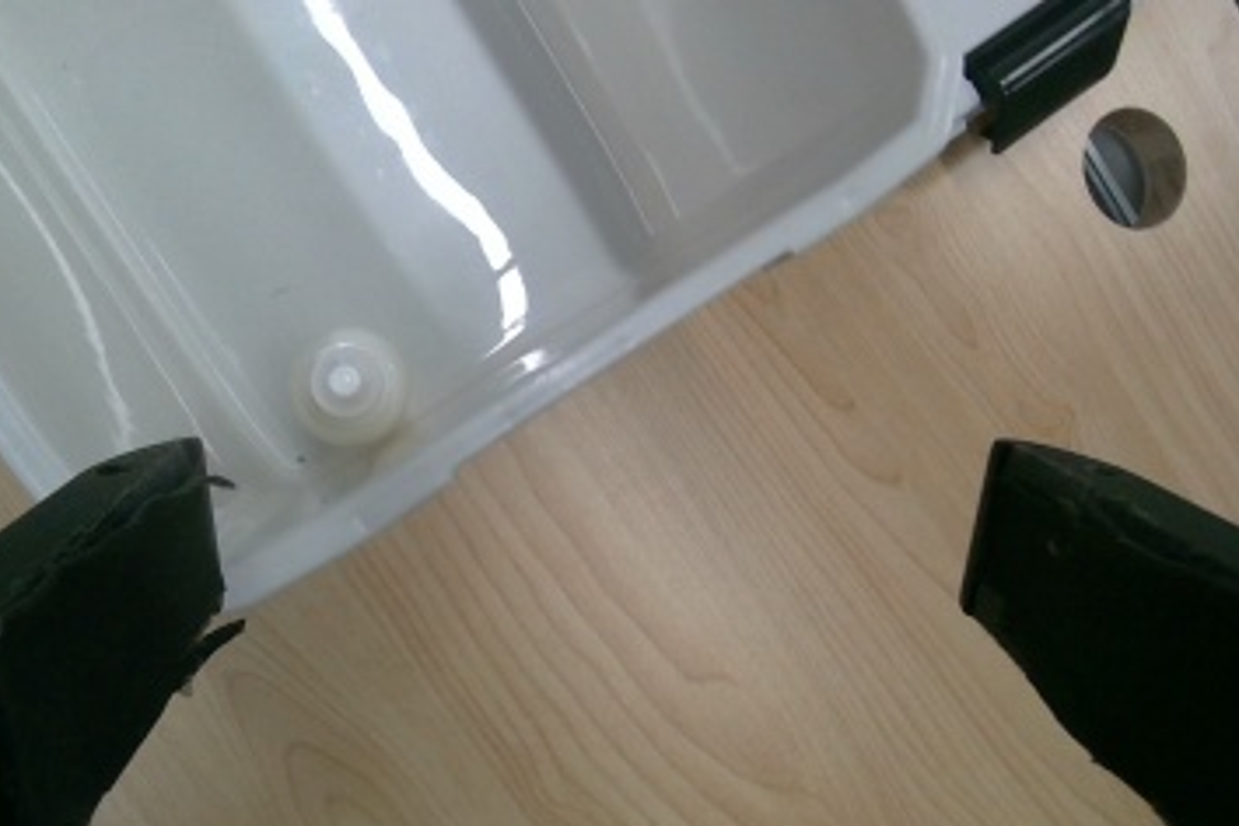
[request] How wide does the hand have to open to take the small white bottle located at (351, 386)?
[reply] About 3.4cm.
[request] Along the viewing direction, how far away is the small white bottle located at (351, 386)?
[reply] The depth is 24.1cm.
